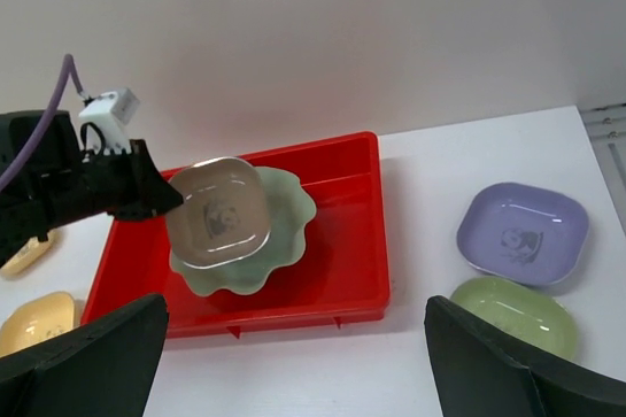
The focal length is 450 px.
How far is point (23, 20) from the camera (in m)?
0.627
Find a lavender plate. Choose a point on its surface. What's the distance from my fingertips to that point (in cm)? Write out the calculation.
Where the fingertips would meet: pixel (293, 305), depth ≈ 14.9 cm
Lavender plate: pixel (522, 233), depth ≈ 59.7 cm
Forward = object depth - fingertip depth = 59.7 - 14.9 = 44.8 cm
Right of the fingertips ≈ 28.6 cm
Down from the fingertips ≈ -3.7 cm
Total distance = sqrt(forward^2 + right^2 + down^2) = sqrt(44.8^2 + 28.6^2 + (-3.7)^2) = 53.3 cm
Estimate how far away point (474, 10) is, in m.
0.578
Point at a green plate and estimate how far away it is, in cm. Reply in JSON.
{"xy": [519, 310], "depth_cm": 53.7}
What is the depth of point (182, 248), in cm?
62.9
